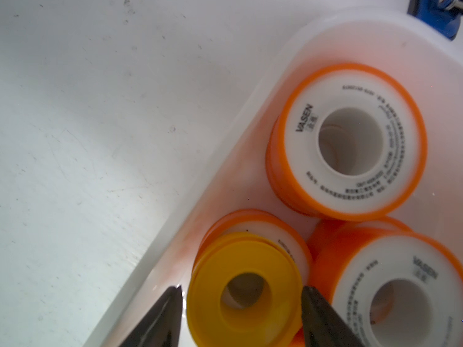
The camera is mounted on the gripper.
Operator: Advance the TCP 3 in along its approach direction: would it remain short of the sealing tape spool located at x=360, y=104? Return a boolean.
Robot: False
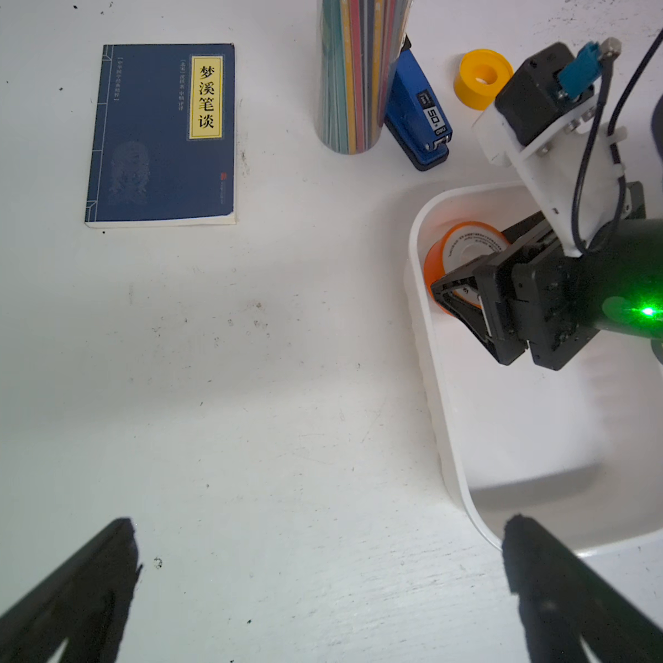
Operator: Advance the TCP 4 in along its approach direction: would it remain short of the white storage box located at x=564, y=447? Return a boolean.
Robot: True
